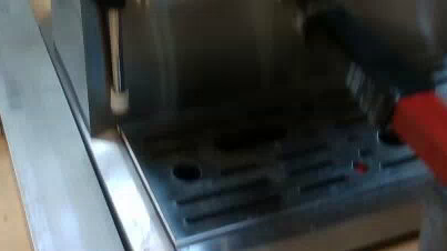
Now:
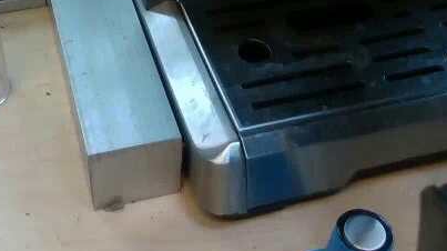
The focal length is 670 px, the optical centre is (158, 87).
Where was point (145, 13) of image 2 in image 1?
[91, 141]
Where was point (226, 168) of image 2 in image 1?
out of view
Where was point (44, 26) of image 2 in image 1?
[0, 157]
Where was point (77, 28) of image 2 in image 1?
[30, 159]
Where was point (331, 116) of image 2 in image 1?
[254, 225]
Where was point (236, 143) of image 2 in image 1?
out of view
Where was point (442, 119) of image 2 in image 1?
[349, 222]
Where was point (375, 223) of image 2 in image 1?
out of view
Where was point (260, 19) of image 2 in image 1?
[190, 142]
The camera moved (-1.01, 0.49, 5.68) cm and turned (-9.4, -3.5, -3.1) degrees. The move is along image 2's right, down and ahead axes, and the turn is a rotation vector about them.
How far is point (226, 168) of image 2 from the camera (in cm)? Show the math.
Same point in image 1: out of view, so can't triangulate
Depth ≈ 33.8 cm
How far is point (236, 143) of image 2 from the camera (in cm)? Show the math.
Same point in image 1: out of view, so can't triangulate
Depth ≈ 33.8 cm
